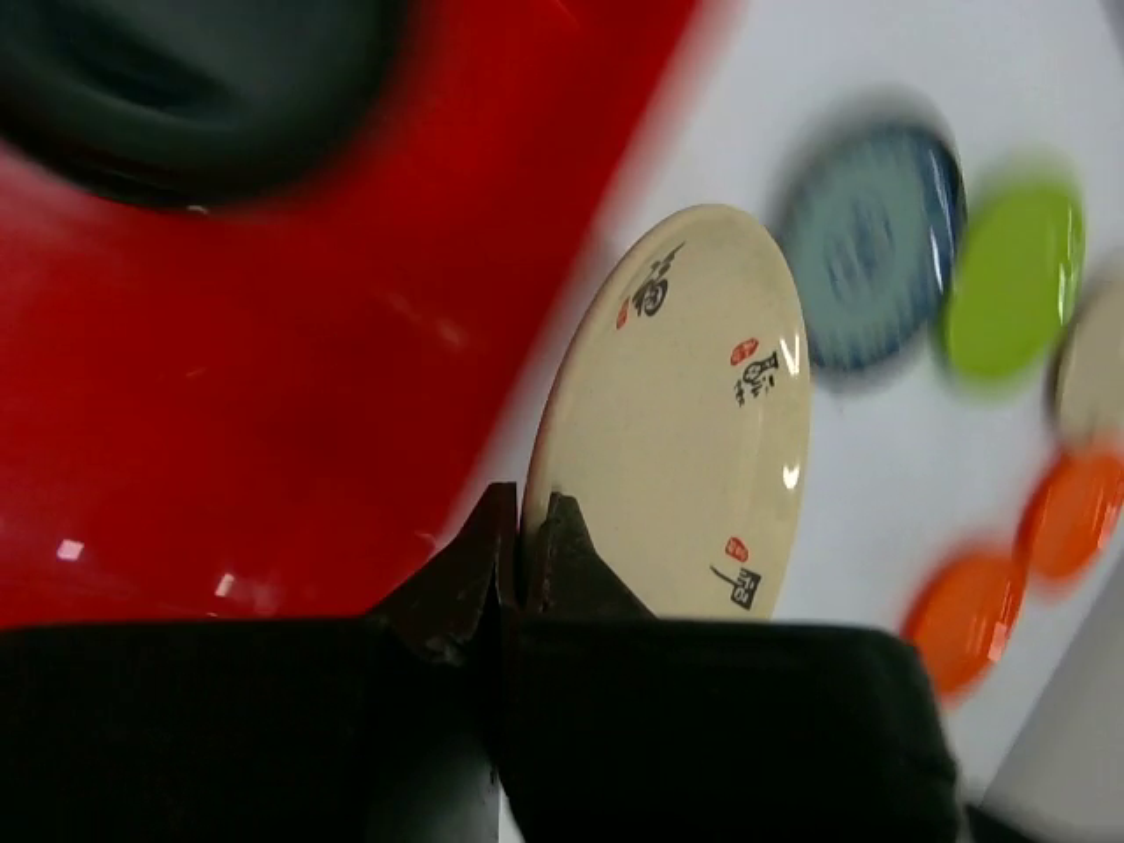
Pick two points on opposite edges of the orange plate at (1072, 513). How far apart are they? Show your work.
Real size: about 12.8 cm
Edges: (1040, 574), (1107, 449)
Apparent size = sqrt((1107 - 1040)^2 + (574 - 449)^2) = 142 px
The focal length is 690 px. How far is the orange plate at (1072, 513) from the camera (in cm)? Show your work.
Depth = focal length * real size / apparent size = 690 * 12.8 / 142 = 62.2 cm
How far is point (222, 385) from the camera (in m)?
0.24
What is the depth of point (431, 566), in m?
0.10
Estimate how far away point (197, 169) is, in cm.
21.1
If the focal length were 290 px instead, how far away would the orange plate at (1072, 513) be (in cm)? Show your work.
Depth = focal length * real size / apparent size = 290 * 12.8 / 142 = 26.1 cm
